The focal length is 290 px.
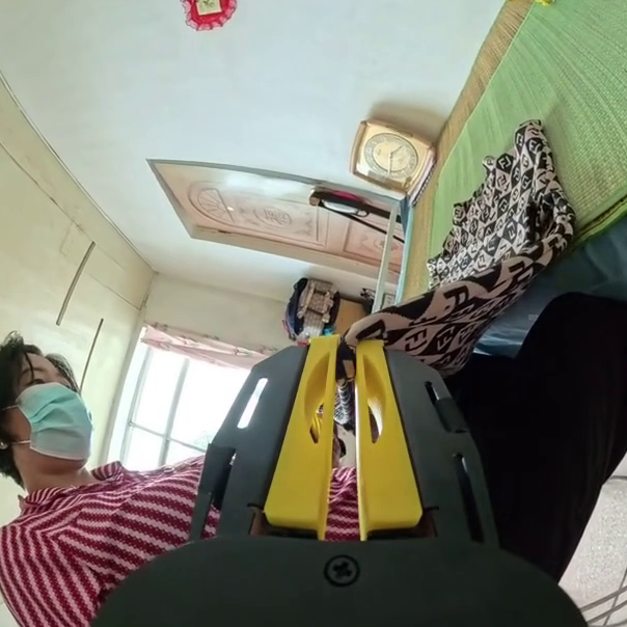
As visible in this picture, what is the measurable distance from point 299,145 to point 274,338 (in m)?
2.276

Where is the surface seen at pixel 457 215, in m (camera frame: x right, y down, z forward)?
(0.379, -0.273, 0.705)

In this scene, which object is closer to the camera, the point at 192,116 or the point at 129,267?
the point at 192,116

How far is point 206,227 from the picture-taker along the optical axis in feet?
8.564

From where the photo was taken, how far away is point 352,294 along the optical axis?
2.952 m

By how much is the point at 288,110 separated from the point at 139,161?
121.4 centimetres

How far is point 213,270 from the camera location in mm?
3218

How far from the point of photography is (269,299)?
349.5cm

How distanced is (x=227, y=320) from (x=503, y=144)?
3.271 meters

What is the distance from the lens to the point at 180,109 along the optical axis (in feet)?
4.243

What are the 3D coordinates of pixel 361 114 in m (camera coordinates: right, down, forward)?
(0.203, -0.923, 1.173)

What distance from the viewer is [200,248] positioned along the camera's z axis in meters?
2.826

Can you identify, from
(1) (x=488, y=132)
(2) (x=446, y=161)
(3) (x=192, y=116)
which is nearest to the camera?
(1) (x=488, y=132)

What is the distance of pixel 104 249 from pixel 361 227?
8.554 feet

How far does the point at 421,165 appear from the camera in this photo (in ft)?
4.082

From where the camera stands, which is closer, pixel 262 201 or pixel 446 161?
pixel 446 161

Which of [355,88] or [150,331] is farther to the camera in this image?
[150,331]

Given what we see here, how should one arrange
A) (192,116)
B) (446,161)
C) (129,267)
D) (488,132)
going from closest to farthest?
(488,132), (446,161), (192,116), (129,267)

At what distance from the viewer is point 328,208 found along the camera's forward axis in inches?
69.26

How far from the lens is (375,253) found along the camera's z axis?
2.357 m

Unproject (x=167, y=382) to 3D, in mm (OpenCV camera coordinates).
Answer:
(-1896, 837, 3424)

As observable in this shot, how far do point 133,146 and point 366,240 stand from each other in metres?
1.817

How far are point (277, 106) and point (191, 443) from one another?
3503 mm
